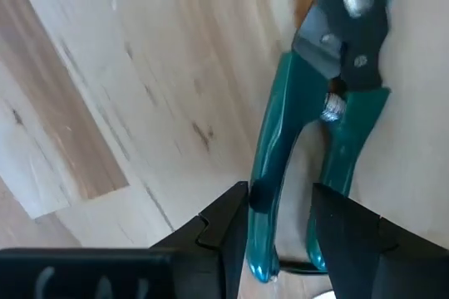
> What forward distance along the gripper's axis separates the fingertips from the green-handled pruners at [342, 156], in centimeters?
1.3 centimeters
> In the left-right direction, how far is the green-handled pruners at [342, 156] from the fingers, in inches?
1.1 inches right
